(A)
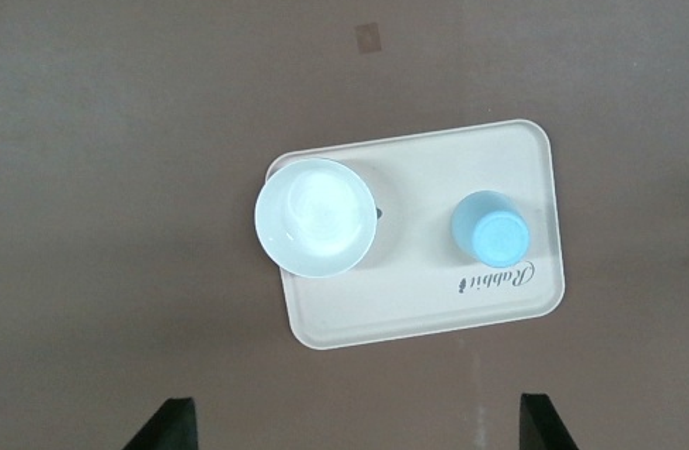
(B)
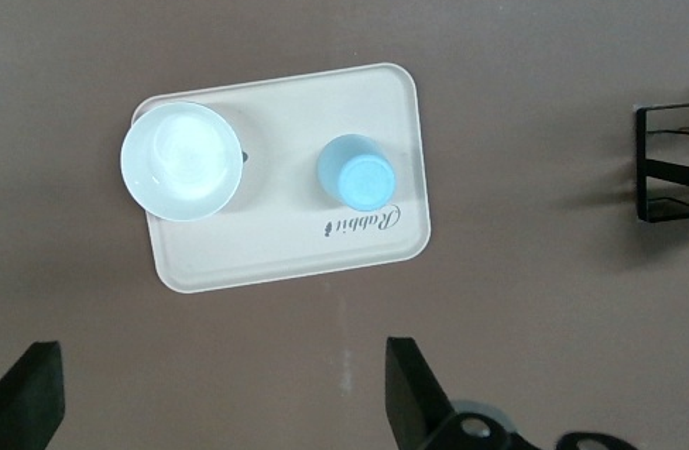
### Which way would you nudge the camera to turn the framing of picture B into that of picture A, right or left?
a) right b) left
b

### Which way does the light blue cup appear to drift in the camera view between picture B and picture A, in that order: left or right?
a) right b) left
a

